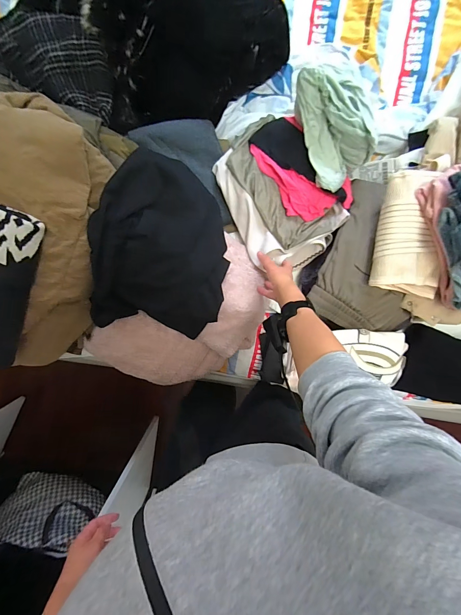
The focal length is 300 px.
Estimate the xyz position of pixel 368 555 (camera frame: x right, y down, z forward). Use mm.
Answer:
(77, 138, 168)

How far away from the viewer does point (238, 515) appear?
9.29 inches

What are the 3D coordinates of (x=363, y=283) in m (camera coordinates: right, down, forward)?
(0.300, -0.055, 0.677)

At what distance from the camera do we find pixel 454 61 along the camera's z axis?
0.76 meters

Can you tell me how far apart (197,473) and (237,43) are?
82.6cm

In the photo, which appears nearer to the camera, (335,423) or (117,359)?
(335,423)

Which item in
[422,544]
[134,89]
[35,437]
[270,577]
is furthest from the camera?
[35,437]

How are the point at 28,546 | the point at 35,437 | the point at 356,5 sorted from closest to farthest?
the point at 356,5 → the point at 28,546 → the point at 35,437

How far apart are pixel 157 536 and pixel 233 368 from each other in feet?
2.28

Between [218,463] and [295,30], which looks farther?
[295,30]

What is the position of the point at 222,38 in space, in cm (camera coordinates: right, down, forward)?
(-1.8, -57.7, 64.5)

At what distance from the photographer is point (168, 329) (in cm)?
75.4

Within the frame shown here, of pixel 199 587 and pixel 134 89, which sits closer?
pixel 199 587

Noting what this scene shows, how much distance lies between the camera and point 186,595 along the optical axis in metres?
0.21

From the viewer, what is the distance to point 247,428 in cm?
72.8

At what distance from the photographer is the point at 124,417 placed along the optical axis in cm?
156.1

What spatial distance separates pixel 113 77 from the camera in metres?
0.66

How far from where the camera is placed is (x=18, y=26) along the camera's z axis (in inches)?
25.75

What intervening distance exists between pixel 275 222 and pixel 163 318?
35.4 cm

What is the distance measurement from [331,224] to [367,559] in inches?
26.19

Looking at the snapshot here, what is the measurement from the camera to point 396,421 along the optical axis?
25.9cm

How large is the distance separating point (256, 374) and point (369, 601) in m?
0.78

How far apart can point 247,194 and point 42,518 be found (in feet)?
4.73
